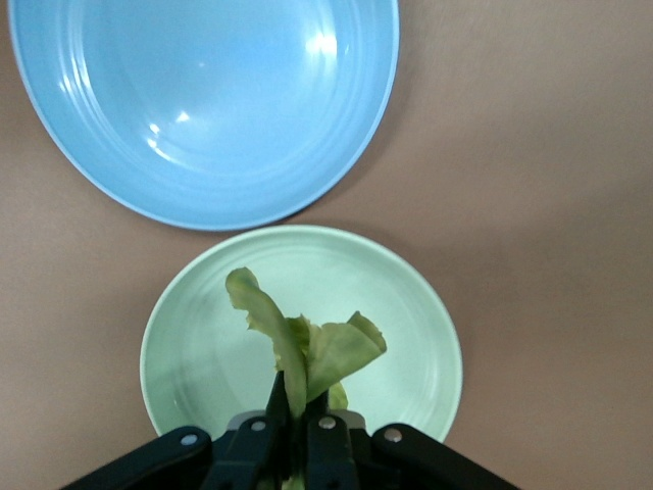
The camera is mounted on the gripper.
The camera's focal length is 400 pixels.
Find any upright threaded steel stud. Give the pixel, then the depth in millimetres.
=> upright threaded steel stud not visible
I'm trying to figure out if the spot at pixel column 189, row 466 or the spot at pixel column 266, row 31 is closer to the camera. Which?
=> spot at pixel column 189, row 466
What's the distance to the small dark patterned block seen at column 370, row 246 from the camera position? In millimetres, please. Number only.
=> not in this picture
